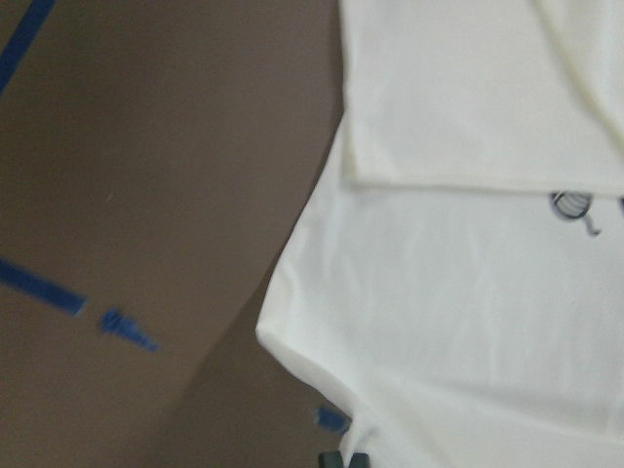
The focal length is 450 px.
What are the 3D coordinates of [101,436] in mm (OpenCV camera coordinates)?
(-119, 113, 255)

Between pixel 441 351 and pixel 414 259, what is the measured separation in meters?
0.062

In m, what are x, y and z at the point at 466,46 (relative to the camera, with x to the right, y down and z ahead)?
(0.094, -0.117, 0.278)

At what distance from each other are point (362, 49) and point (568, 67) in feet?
0.446

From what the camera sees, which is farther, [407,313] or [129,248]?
[407,313]

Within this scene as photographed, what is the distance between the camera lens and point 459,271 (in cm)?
29.5

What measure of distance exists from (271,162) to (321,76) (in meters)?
0.058

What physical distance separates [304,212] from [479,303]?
0.133m

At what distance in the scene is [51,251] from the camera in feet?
0.807

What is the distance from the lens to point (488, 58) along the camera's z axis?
0.920 feet

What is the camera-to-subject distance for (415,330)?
0.957ft

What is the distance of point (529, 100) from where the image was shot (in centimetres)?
28.6

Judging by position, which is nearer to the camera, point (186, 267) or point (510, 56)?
point (186, 267)

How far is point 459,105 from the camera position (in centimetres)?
27.9

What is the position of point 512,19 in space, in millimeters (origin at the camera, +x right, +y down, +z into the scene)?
(124, -135, 282)

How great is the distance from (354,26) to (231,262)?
0.156 meters

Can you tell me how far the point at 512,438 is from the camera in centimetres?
30.8

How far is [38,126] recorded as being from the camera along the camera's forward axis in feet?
0.794

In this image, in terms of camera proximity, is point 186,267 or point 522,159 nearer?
point 186,267

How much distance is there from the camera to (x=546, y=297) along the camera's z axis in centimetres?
30.2

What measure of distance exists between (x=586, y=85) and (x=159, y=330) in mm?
305
